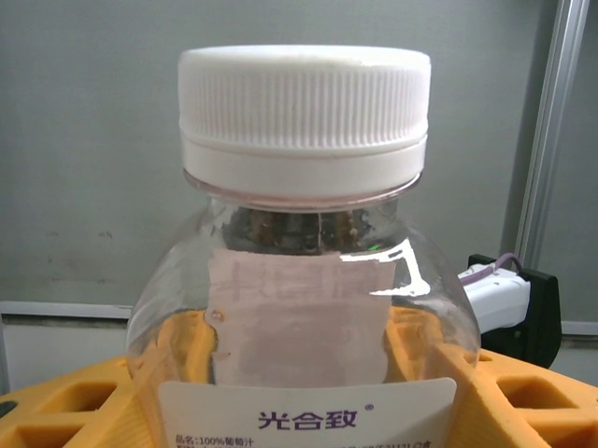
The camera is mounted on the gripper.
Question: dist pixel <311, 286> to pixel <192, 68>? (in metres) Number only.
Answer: 0.042

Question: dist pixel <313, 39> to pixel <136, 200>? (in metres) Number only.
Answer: 0.455

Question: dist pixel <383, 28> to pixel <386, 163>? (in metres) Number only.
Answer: 0.689

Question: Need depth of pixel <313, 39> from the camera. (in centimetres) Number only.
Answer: 65.7

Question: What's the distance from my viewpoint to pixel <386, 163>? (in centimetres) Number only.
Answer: 6.4

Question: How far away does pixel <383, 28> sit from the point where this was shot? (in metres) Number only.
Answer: 0.649

